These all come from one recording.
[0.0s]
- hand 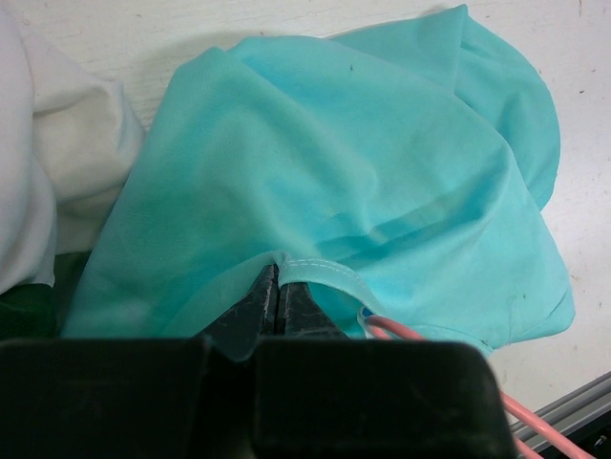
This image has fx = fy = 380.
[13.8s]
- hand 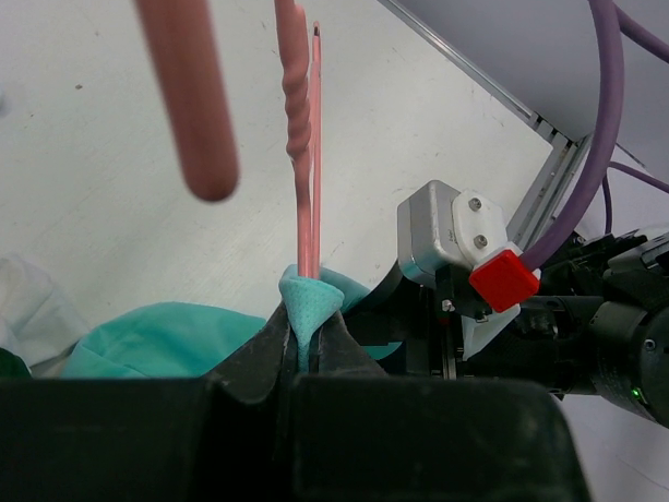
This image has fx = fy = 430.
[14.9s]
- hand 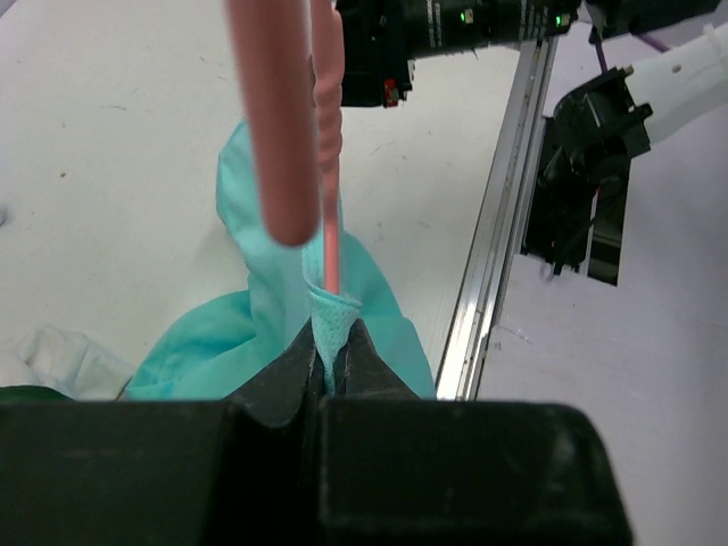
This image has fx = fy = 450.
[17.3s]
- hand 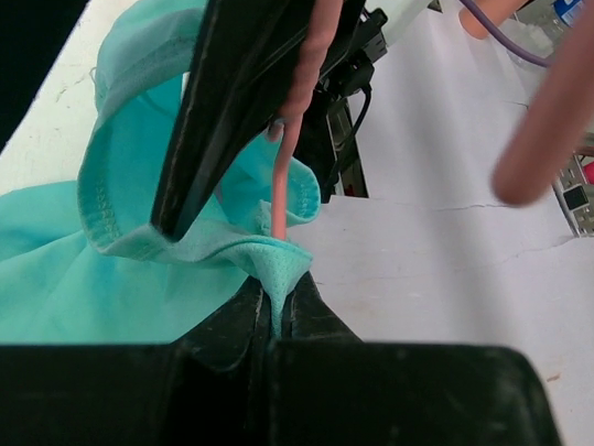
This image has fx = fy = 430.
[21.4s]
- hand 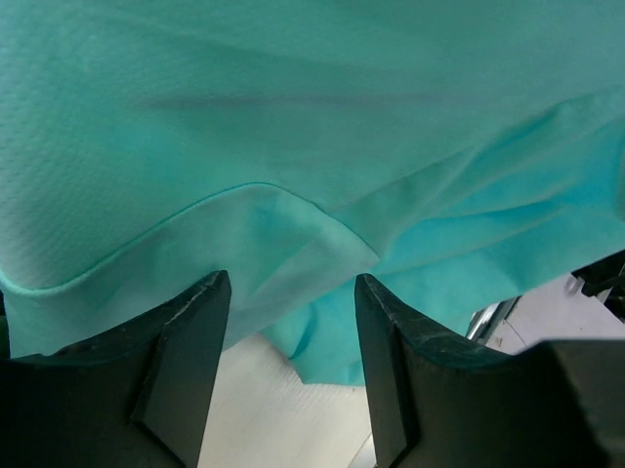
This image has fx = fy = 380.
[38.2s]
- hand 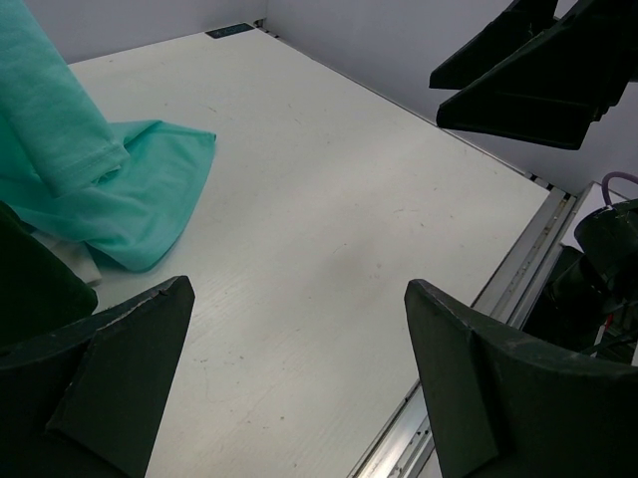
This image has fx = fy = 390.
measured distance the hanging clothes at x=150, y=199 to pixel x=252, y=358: 230mm
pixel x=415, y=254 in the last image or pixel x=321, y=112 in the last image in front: Pixel x=415, y=254 in the last image
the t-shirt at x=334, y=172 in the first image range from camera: 208mm
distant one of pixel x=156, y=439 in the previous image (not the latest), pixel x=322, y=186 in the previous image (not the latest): Pixel x=322, y=186 in the previous image (not the latest)
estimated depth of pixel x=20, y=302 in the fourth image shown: 292mm
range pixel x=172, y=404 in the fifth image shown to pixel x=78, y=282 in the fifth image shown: 45mm
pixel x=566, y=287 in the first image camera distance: 272mm
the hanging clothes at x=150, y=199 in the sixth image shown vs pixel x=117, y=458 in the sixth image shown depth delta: 364mm
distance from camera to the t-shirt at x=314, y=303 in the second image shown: 113mm
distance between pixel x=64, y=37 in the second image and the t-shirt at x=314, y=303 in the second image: 523mm
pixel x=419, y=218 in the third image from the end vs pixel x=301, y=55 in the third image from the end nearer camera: Pixel x=301, y=55 in the third image from the end
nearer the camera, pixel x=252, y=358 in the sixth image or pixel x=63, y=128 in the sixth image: Pixel x=63, y=128 in the sixth image
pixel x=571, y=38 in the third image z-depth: 638mm
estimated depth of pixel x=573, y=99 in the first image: 326mm
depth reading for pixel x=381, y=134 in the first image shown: 228mm
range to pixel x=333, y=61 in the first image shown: 208mm
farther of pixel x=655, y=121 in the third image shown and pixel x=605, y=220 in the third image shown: Pixel x=605, y=220 in the third image shown
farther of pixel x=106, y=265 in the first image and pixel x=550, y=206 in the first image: Pixel x=550, y=206 in the first image
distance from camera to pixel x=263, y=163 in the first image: 193mm
